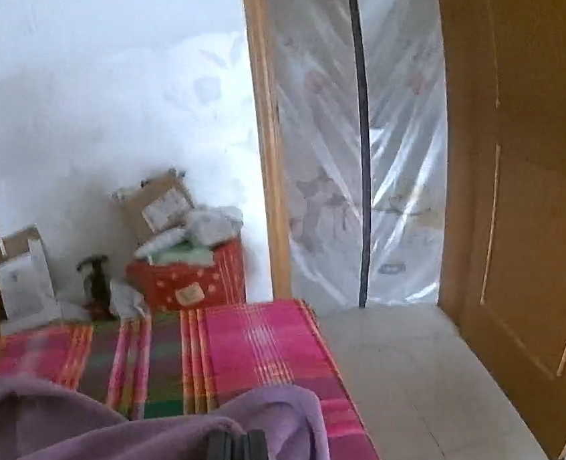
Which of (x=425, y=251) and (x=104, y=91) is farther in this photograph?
(x=425, y=251)

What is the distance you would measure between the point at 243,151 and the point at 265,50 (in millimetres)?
343

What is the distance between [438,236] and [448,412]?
881 mm

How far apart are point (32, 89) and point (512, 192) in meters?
1.61

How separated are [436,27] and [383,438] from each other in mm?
1661

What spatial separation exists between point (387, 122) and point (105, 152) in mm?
1106

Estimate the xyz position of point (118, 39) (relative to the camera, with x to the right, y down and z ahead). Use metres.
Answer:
(-0.487, -0.639, 1.144)

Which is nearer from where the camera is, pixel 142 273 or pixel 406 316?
pixel 142 273

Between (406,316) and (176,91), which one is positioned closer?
(176,91)

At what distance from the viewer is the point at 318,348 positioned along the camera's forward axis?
41.2cm

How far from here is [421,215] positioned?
1.82 metres

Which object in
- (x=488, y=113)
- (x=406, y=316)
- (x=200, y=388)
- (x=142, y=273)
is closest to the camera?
(x=200, y=388)

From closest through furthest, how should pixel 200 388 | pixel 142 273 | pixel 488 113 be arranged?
pixel 200 388 → pixel 142 273 → pixel 488 113

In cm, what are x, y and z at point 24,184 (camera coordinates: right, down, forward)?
(-85.7, -20.2, 120.0)

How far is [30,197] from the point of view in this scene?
1216 mm

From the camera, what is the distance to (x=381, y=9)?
1520 millimetres

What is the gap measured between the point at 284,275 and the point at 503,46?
3.788 ft

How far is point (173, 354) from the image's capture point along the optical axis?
0.41m

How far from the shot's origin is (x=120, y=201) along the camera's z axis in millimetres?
1230

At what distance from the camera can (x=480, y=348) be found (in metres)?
1.49

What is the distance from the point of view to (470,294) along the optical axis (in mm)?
1579

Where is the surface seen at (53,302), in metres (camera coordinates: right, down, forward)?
(-0.757, 0.209, 1.193)

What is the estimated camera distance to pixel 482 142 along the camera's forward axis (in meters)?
1.42
